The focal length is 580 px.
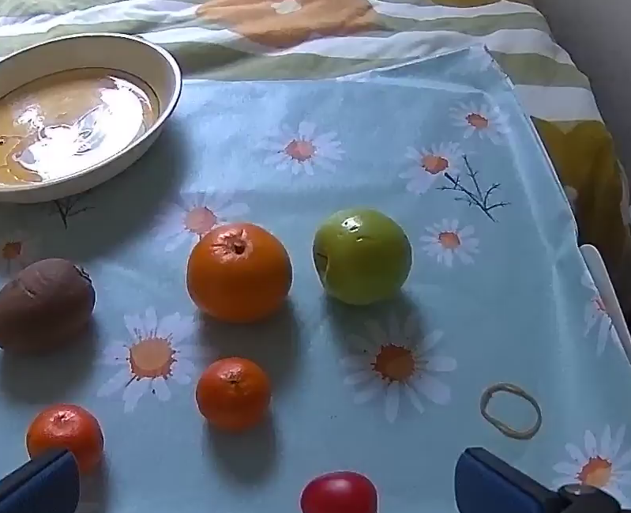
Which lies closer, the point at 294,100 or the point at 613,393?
the point at 613,393

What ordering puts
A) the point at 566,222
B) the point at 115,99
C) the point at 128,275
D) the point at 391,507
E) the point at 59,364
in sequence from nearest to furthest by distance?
the point at 391,507 → the point at 59,364 → the point at 128,275 → the point at 566,222 → the point at 115,99

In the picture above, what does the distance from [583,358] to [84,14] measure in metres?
0.940

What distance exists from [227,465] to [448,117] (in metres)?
0.325

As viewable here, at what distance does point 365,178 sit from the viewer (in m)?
0.411

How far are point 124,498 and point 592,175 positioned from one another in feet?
2.167

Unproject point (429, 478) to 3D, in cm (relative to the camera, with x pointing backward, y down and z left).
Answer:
(-27.8, 11.0, -5.9)

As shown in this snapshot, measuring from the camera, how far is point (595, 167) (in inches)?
27.30

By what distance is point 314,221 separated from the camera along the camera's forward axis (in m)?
0.381

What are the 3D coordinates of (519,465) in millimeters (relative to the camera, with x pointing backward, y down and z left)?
(-284, 107, -110)

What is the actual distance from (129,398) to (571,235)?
29.2 cm

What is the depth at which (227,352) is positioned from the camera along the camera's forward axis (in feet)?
1.041

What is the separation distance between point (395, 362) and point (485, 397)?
0.054 m

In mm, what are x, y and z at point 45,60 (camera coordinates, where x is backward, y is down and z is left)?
(-460, -178, 232)

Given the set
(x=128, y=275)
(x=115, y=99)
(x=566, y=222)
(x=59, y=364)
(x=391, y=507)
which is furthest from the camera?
(x=115, y=99)

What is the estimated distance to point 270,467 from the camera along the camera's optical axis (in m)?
0.277

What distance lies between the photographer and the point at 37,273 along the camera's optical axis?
30.0 centimetres

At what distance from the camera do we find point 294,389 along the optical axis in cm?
30.6

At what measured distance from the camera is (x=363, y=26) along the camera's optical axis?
88.4 centimetres

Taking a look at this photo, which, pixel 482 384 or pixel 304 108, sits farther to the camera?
pixel 304 108

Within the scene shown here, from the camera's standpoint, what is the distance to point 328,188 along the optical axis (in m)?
0.402

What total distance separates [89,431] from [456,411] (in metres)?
0.190

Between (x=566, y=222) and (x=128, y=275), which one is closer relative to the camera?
(x=128, y=275)
